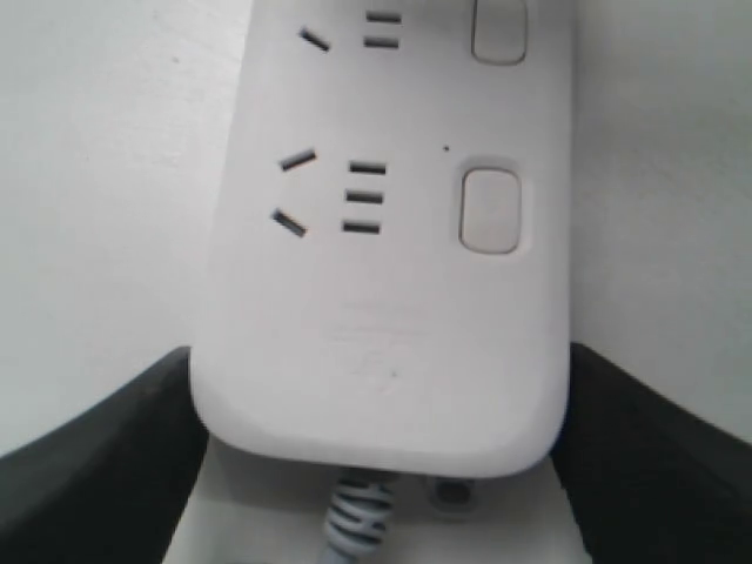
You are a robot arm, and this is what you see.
the move, not forward, that aims the claw at the power strip? Report lengths in mm.
1 to the left, then 30 up
